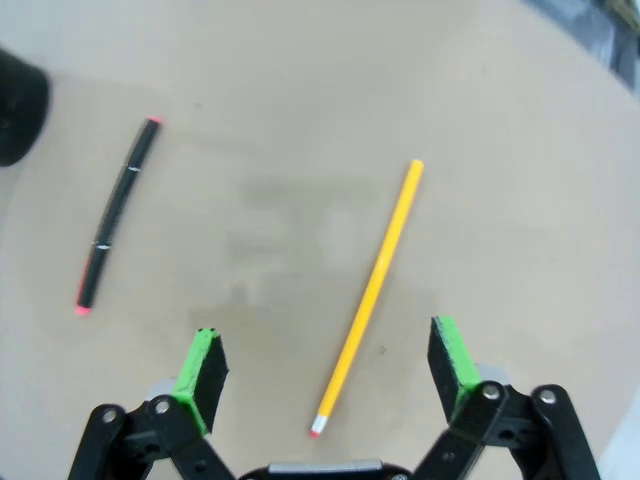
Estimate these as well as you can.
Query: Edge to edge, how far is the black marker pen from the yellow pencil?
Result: 0.150 metres
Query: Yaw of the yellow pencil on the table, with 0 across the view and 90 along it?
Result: 70°
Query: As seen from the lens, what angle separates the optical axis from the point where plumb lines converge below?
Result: 5°
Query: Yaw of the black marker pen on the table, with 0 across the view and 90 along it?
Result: 66°
